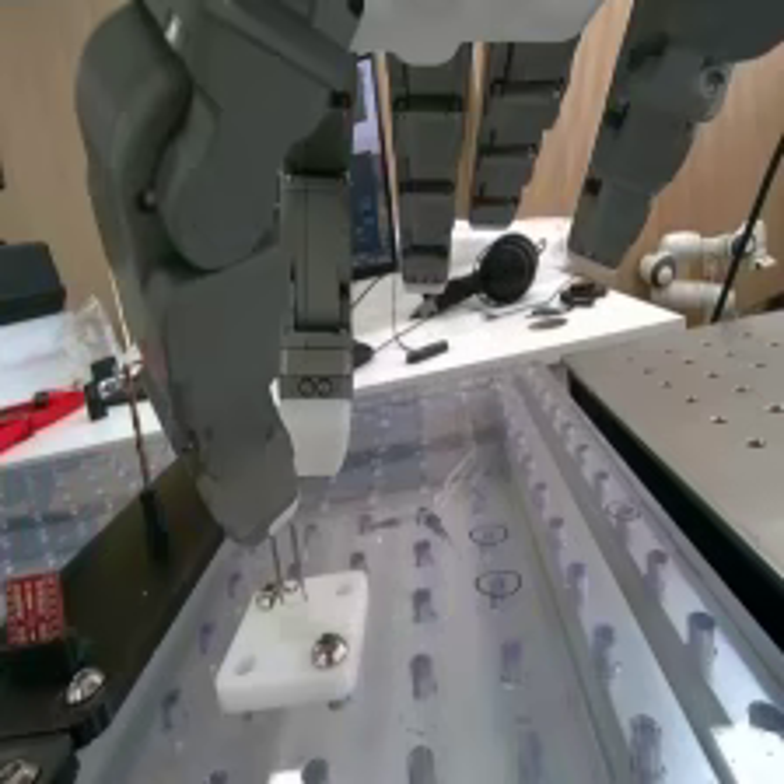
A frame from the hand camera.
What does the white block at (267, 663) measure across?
39 millimeters
